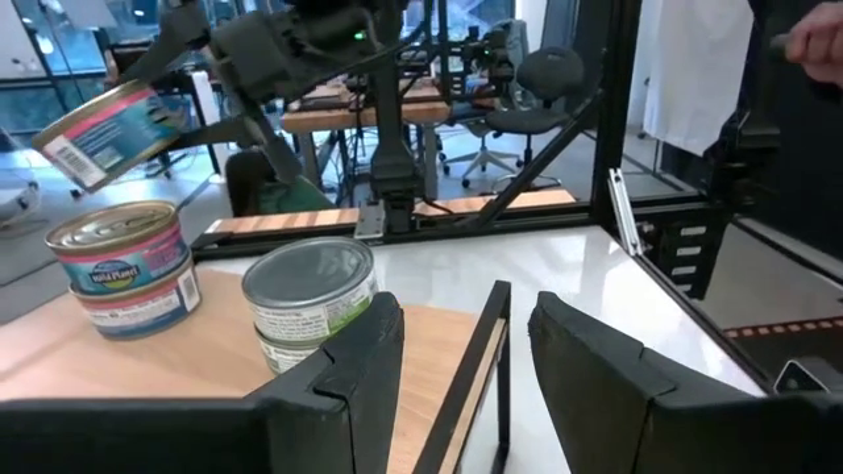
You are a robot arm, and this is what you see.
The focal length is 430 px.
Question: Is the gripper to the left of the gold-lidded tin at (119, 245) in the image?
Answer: no

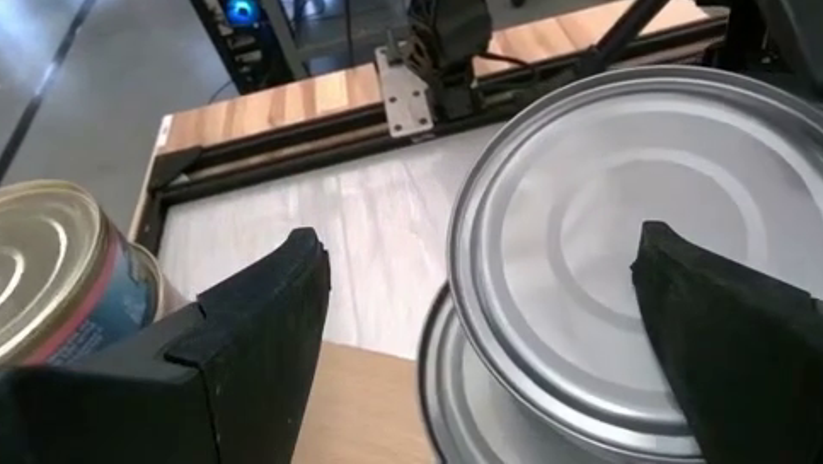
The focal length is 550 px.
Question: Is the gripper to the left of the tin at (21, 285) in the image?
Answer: no

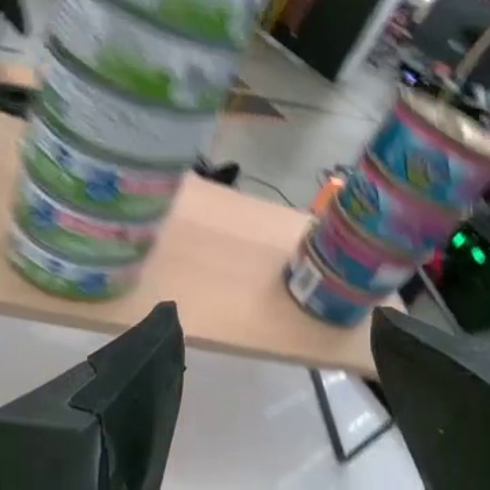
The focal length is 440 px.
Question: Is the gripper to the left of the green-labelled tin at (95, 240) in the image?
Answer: no

